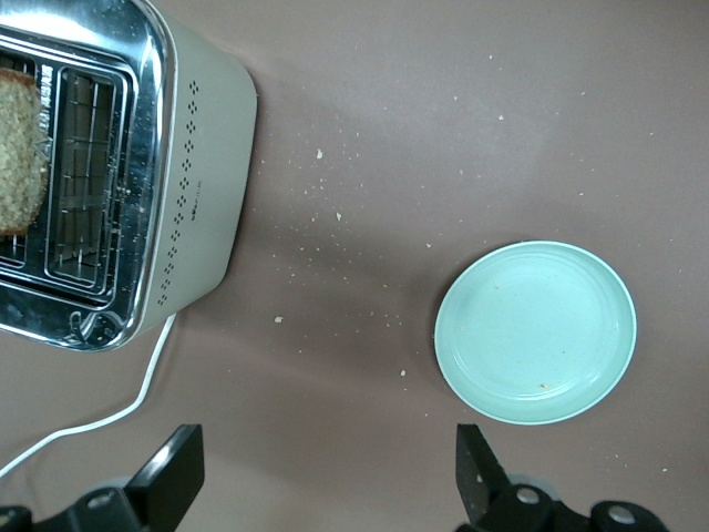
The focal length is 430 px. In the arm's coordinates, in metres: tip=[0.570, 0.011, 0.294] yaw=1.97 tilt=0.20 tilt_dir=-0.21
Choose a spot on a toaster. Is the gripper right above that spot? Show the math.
Toaster: at (146, 119)
Where the gripper would land: (380, 259)
Offset right in the picture: about -0.131 m
Offset up in the picture: about 0.129 m
Picture right, in the arm's axes = (cos(yaw), sin(yaw)) = (cos(1.97), sin(1.97)) = (-0.389, 0.921)
Picture up, in the arm's axes = (-sin(yaw), cos(yaw)) = (-0.921, -0.389)
Move = offset right * picture right + offset up * picture up = -0.131 * (-0.389, 0.921) + 0.129 * (-0.921, -0.389) = (-0.068, -0.171) m
Goal = tip + move = (0.570, 0.011) + (-0.068, -0.171) = (0.502, -0.160) m
Distance to move = sqrt((-0.068)^2 + (-0.171)^2) = 0.184 m
Lined up (within 0.02 m)? 0.184 >= 0.02, so no
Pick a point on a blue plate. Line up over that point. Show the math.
Blue plate: at (537, 324)
Where the gripper would land: (380, 259)
Offset right in the picture: about 0.165 m
Offset up in the picture: about -0.067 m
Picture right, in the arm's axes = (cos(yaw), sin(yaw)) = (cos(1.97), sin(1.97)) = (-0.389, 0.921)
Picture up, in the arm's axes = (-sin(yaw), cos(yaw)) = (-0.921, -0.389)
Move = offset right * picture right + offset up * picture up = 0.165 * (-0.389, 0.921) + (-0.067) * (-0.921, -0.389) = (-0.002, 0.178) m
Goal = tip + move = (0.570, 0.011) + (-0.002, 0.178) = (0.568, 0.189) m
Distance to move = sqrt((-0.002)^2 + 0.178^2) = 0.178 m
Lined up before the move (within 0.02 m)? 0.178 >= 0.02, so no
